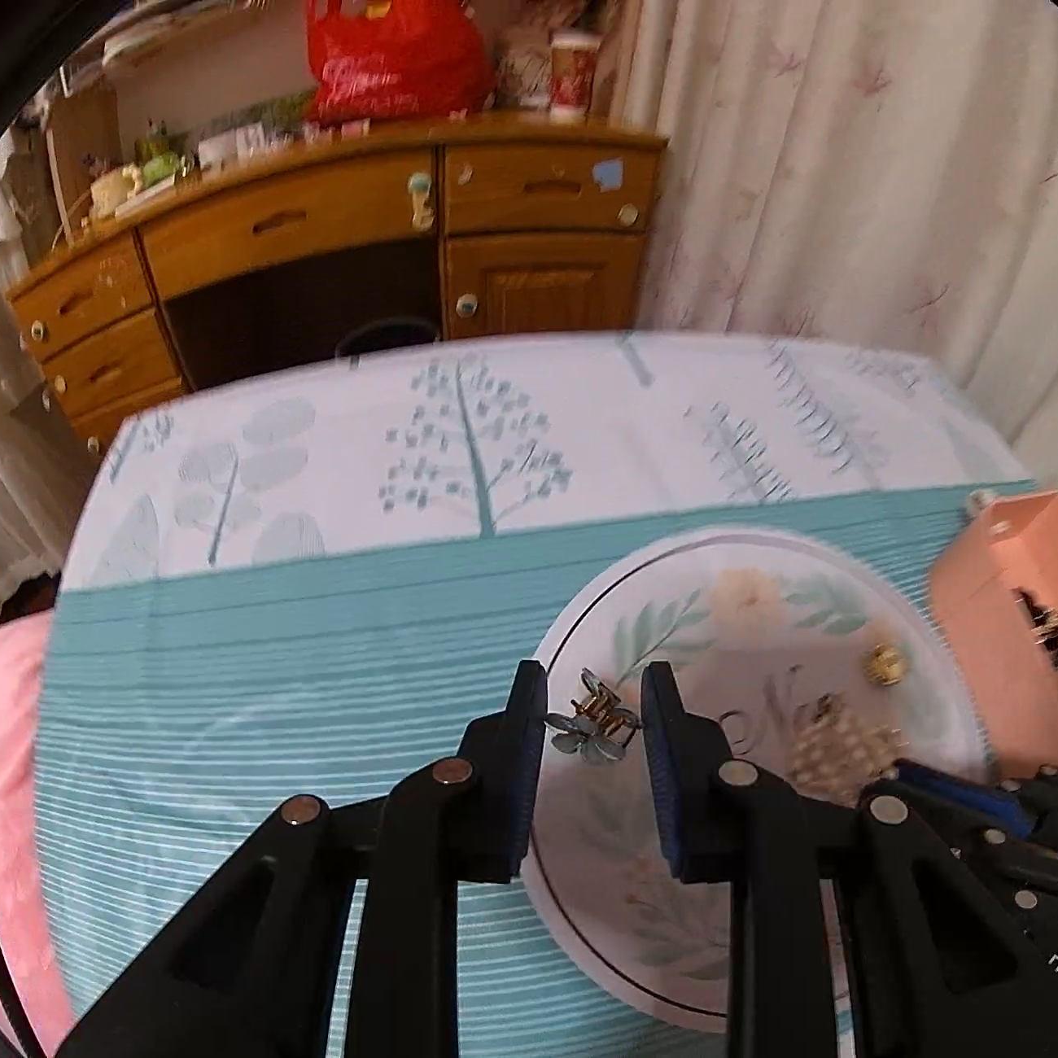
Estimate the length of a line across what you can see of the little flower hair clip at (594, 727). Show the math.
Physical size ≈ 2.3 cm
Edges: (573, 710), (626, 753)
Size in pixels = √((626 − 573)² + (753 − 710)²) = 68 px
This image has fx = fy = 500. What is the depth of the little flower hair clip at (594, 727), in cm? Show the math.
Depth = focal length × physical size / size in pixels = 500 × 2.3 / 68 = 16.9 cm
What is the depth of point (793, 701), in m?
0.17
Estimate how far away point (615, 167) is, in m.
0.59
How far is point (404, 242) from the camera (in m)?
0.61
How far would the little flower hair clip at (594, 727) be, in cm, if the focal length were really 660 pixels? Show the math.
Depth = focal length × physical size / size in pixels = 660 × 2.3 / 68 = 22.3 cm
